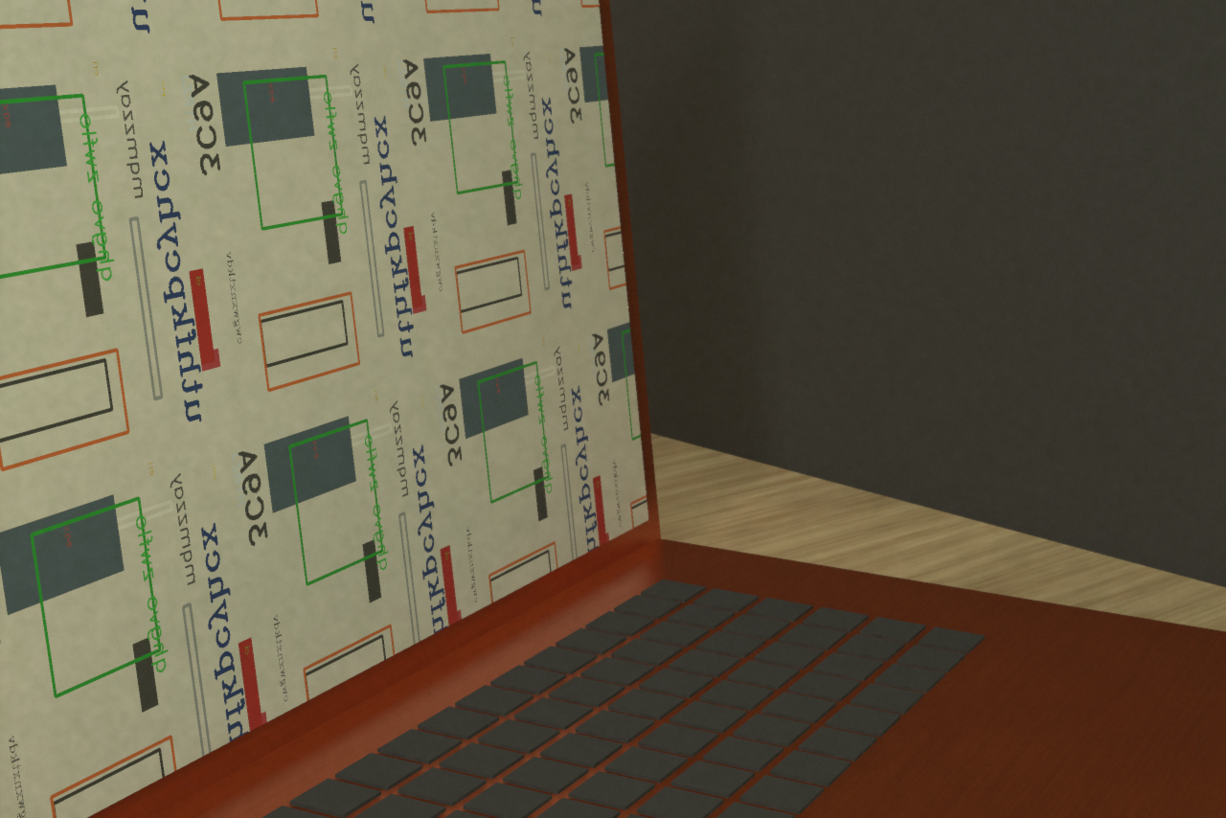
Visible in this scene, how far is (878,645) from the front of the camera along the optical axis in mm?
609

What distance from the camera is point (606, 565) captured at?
26.99 inches

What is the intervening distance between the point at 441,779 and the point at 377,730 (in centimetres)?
3.9

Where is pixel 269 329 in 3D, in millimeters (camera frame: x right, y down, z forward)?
(-90, -21, 523)

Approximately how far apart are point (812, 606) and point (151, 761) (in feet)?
0.788

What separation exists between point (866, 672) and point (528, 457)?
0.425ft

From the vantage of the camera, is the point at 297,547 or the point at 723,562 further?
the point at 723,562

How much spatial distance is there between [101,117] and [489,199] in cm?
17.2

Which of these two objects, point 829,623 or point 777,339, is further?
point 777,339

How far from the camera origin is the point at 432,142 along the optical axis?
23.29 inches

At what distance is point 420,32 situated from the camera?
586 millimetres

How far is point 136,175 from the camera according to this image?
47.9cm

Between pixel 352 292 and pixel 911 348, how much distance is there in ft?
1.031

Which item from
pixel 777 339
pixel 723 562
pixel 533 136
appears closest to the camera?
pixel 533 136

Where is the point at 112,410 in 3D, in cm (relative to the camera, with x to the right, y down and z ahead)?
(-11.7, 0.0, 47.1)

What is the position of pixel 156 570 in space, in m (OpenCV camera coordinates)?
(-0.110, 0.039, 0.484)

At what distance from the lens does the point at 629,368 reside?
2.297ft

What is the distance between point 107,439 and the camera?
0.470m

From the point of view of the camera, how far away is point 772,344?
0.861 meters

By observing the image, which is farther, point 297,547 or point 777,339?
point 777,339

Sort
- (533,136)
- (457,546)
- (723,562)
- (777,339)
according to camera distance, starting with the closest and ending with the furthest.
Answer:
(457,546), (533,136), (723,562), (777,339)

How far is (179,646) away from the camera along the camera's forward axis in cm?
49.1

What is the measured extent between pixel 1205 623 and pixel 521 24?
0.302m
